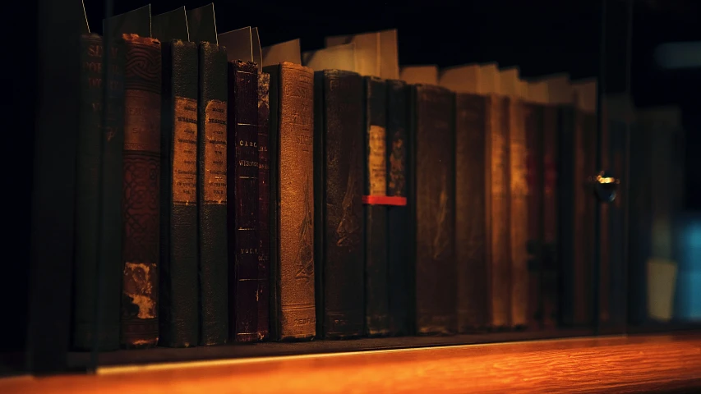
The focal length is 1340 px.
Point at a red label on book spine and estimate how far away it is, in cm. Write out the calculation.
Pixel: (385, 200)
Edge pixels: (362, 199), (406, 201)
Size in the image = √((406 − 362)² + (201 − 199)²) = 44 px
Real size ≈ 3.7 cm
Distance from the camera = focal length × real size / size in the image = 1340 × 3.7 / 44 = 112.7 cm
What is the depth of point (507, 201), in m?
1.23
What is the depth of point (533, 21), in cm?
123.5
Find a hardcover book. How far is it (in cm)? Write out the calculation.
Pixel: (290, 200)
Edge pixels: (292, 338), (297, 48)
Size in the image = √((297 − 292)² + (338 − 48)²) = 290 px
Real size ≈ 22.9 cm
Distance from the camera = focal length × real size / size in the image = 1340 × 22.9 / 290 = 105.8 cm
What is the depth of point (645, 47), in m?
1.29
